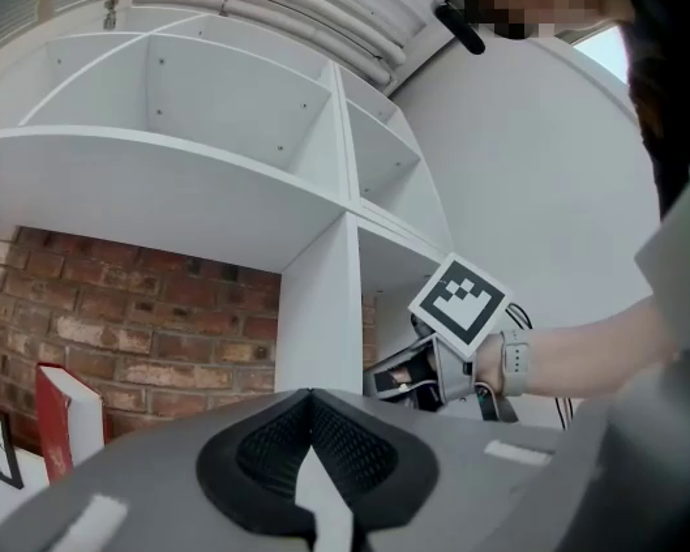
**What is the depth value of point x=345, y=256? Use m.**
0.213 m.

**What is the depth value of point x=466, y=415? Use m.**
0.134 m.

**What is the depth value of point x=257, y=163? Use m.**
0.167 m.

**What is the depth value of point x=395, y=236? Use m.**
0.272 m.

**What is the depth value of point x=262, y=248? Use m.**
0.304 m.

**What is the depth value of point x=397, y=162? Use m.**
0.517 m.

